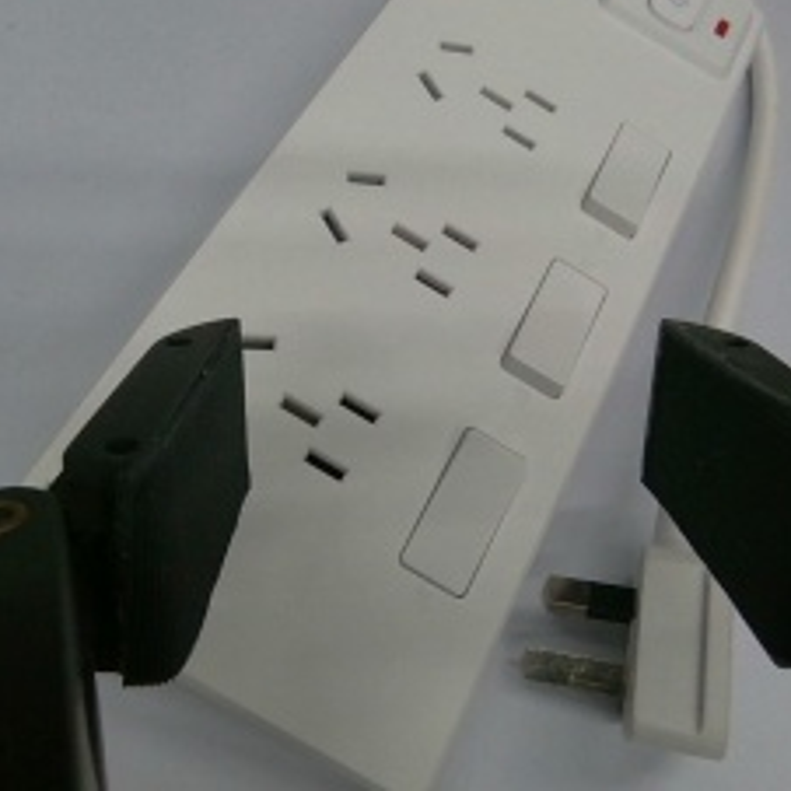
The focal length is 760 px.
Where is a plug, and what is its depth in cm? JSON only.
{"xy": [670, 677], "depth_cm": 13.1}
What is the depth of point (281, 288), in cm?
14.6
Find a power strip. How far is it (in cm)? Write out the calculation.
Position in the image: (432, 257)
Opposite edges: (218, 226), (601, 406)
Apparent span = sqrt((601 - 218)^2 + (406 - 226)^2) = 423 px
Real span: about 8.4 cm
Distance = focal length * real span / apparent span = 760 * 8.4 / 423 = 15.1 cm
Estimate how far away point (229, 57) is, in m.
0.19
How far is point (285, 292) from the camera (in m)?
0.15
